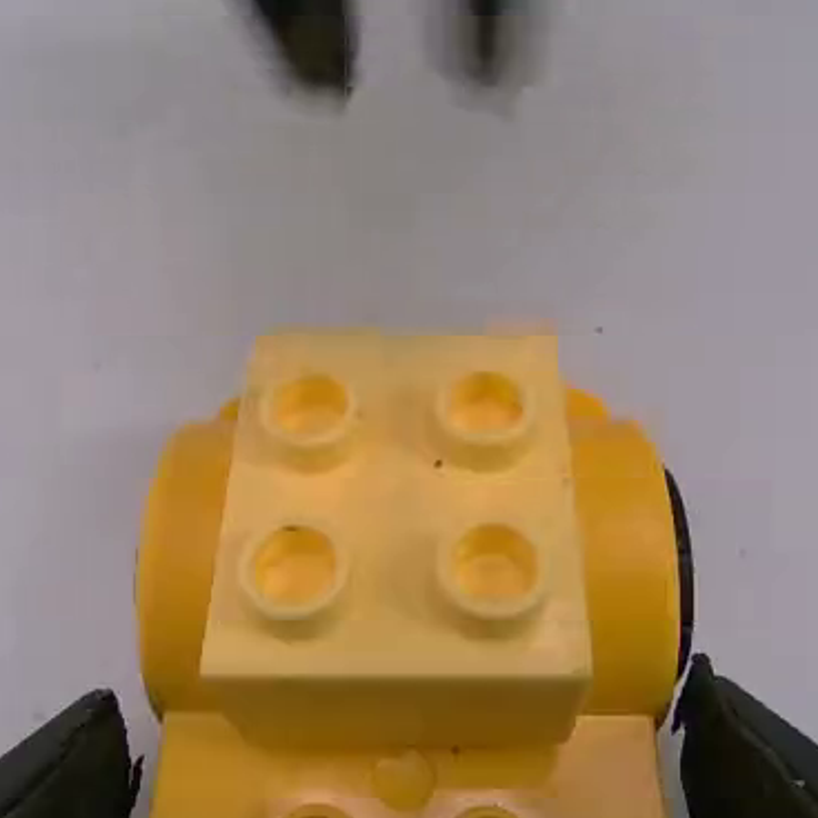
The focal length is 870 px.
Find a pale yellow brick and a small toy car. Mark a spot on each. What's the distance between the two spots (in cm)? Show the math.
Pale yellow brick: pixel (398, 474), depth ≈ 8.0 cm
Small toy car: pixel (192, 774), depth ≈ 8.4 cm
Offset in the image plane ≈ 3.5 cm
Depth offset = 8.4 - 8.0 = 0.4 cm
Straight-line distance = √(offset in the image plane² + depth offset²) = √(3.5² + 0.4²) = 3.5 cm
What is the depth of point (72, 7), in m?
0.203
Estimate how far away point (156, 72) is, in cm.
18.8
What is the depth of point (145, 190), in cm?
16.7
